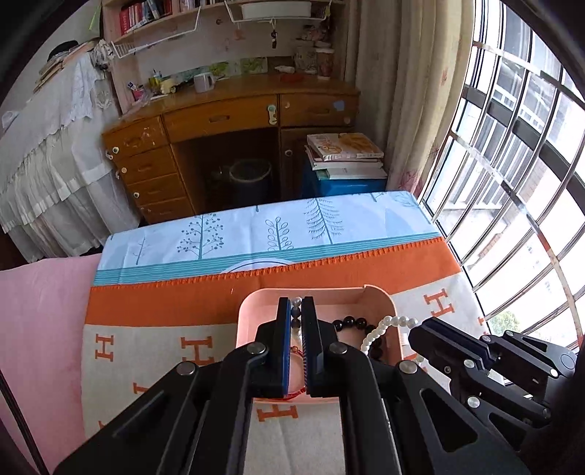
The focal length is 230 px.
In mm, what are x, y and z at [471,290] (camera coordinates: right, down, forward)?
(303, 72, 283)

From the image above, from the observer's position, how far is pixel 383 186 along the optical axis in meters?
0.76

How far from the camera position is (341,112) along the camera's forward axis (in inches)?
32.13

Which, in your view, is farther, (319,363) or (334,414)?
(334,414)

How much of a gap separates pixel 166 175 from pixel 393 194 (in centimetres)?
100.1

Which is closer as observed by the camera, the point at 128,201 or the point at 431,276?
the point at 431,276

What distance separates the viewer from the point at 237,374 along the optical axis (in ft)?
0.21

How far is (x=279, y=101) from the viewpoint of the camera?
75.1 cm

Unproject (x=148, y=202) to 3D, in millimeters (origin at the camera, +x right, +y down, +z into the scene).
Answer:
(-778, -247, 1033)

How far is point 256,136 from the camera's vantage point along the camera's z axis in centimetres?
115.5

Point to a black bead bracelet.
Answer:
[351, 323]

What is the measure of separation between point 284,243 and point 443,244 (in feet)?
0.94

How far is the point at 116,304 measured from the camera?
0.28 meters

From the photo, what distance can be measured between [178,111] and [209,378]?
97.7 centimetres

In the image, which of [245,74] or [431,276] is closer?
[431,276]

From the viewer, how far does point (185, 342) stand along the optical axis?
0.25 m

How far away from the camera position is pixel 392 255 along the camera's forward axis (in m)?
0.33

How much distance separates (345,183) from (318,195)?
0.11 meters

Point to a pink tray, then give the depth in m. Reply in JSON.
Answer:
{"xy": [380, 303], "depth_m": 0.250}
